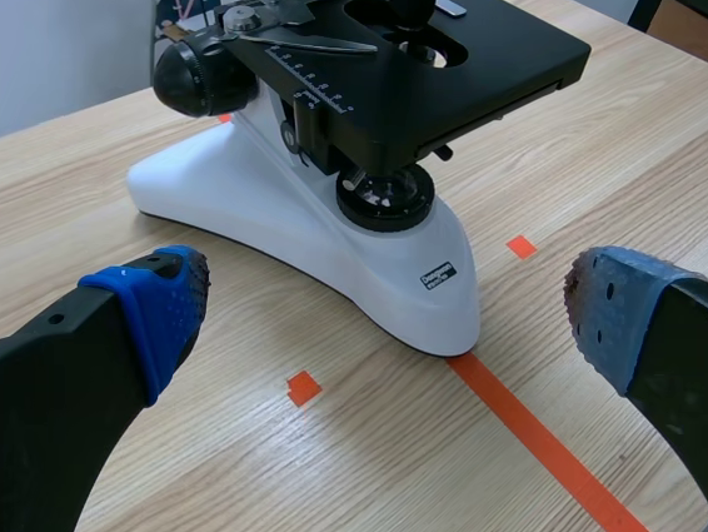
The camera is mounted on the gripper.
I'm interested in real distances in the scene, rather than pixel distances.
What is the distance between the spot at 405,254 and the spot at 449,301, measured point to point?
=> 4.0 cm
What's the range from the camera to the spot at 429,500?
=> 28.0 cm
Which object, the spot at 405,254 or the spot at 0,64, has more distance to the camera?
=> the spot at 0,64
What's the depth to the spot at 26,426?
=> 6.9 cm
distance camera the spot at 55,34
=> 117.4 cm
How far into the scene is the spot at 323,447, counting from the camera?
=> 29.7 cm
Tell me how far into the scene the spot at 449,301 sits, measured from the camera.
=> 31.4 cm
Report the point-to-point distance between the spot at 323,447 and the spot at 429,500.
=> 6.9 cm
